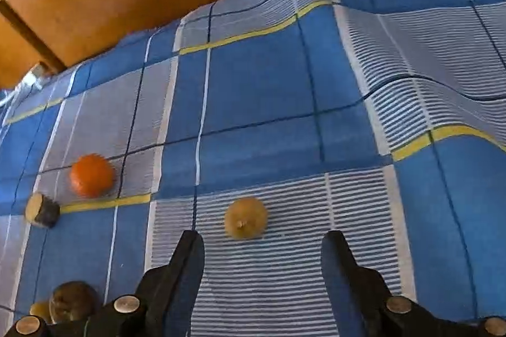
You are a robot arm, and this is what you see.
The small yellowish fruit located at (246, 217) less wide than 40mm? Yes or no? yes
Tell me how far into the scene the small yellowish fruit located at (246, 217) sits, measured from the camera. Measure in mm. 198mm
